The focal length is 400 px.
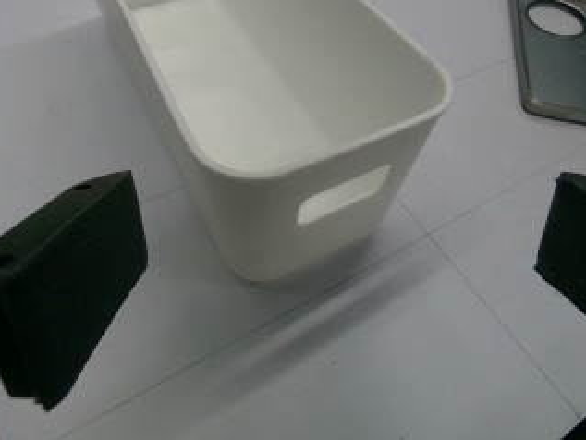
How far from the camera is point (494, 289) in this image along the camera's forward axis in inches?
7.93

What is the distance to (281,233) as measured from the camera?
153 millimetres

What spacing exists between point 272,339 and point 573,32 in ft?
1.185

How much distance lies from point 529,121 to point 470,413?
20.3 centimetres

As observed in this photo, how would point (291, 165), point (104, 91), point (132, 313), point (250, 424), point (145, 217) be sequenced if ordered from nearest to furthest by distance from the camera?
1. point (291, 165)
2. point (250, 424)
3. point (132, 313)
4. point (145, 217)
5. point (104, 91)

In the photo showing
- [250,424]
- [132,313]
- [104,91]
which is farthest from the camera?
[104,91]

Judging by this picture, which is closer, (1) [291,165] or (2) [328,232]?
(1) [291,165]

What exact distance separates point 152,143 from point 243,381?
15.0cm

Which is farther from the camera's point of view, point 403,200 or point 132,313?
point 403,200

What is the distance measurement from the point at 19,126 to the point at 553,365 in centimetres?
32.1

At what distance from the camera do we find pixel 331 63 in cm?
21.0

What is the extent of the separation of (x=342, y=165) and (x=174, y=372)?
117 millimetres

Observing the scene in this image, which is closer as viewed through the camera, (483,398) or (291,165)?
(291,165)

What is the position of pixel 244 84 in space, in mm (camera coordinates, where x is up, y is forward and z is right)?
(92, 275, -32)

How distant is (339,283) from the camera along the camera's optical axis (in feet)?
0.659

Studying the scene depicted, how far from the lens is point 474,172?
9.54 inches

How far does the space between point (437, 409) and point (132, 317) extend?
0.469 ft

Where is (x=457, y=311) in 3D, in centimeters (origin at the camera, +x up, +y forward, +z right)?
(-4.6, 19.5, 8.2)

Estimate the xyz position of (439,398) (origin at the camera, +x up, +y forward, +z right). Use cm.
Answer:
(-7.9, 17.3, 6.4)

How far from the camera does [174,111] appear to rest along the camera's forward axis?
130 mm

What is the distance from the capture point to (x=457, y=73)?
29.4 centimetres

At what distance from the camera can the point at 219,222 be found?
0.157 meters

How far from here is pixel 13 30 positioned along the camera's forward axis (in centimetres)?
30.0
